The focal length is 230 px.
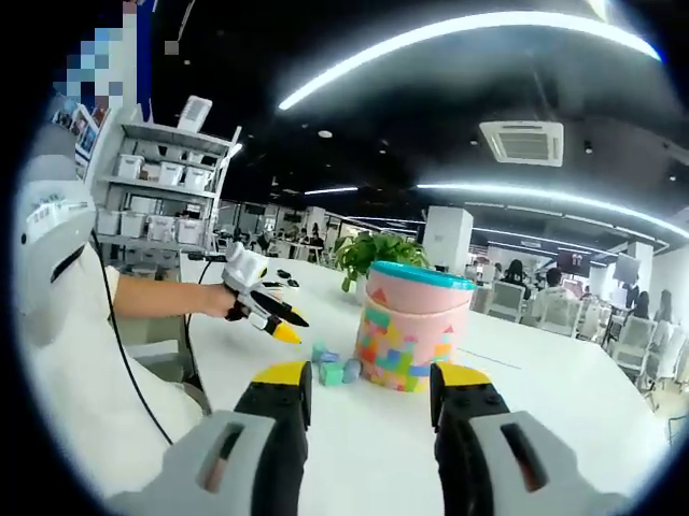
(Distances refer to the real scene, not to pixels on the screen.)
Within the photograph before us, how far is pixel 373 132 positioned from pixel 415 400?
3383 millimetres

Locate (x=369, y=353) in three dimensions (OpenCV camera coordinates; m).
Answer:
(0.013, 0.154, 0.362)

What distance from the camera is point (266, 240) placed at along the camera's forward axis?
6084mm

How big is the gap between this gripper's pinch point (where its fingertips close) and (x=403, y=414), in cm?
22.3

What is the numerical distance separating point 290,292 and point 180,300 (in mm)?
558

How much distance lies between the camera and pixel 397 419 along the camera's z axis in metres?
0.257

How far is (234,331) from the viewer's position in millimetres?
415

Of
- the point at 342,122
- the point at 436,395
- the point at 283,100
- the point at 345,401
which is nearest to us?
the point at 436,395

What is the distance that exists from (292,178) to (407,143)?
359.2 centimetres

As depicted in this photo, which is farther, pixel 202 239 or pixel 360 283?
pixel 202 239

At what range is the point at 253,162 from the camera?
4690 millimetres

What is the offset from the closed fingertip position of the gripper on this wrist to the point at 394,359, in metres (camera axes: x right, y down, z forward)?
(0.040, 0.100, 0.208)

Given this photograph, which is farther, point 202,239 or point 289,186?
point 289,186

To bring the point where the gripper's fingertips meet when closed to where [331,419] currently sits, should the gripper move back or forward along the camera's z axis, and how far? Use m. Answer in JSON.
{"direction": "forward", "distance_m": 0.111}

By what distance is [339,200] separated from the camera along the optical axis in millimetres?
5758

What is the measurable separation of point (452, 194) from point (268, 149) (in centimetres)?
415.5

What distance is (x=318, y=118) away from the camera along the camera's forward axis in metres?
2.760

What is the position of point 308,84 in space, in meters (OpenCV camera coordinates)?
(-0.577, -1.909, 1.806)

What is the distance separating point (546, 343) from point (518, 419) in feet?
3.032

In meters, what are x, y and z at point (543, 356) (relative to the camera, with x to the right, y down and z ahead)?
(0.577, 0.300, 0.502)

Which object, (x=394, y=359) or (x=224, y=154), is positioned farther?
(x=224, y=154)

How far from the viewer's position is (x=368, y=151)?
3535 millimetres

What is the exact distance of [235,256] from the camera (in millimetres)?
334

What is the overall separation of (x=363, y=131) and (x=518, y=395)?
3.466m

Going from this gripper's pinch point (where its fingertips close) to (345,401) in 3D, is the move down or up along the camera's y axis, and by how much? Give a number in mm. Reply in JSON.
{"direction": "down", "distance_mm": 148}

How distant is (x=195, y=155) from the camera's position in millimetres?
2453

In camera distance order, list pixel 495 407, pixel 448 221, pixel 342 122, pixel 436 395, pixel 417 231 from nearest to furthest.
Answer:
pixel 495 407, pixel 436 395, pixel 342 122, pixel 448 221, pixel 417 231
